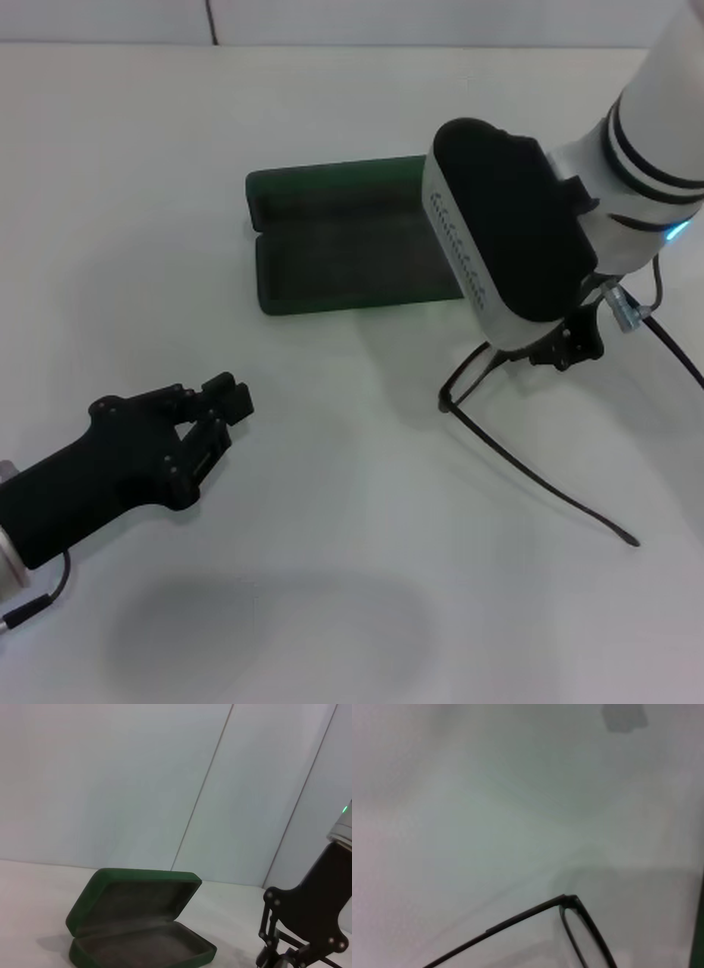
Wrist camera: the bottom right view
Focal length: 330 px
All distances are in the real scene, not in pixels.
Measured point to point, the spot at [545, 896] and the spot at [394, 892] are 8.0 centimetres apart.
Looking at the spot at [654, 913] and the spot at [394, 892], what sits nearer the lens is the spot at [394, 892].
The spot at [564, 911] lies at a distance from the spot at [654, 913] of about 5.8 centimetres.
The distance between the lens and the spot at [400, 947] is 16.7 centimetres.
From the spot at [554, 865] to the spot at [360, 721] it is 13.1 centimetres.
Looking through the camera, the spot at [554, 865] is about 19.3 centimetres away.
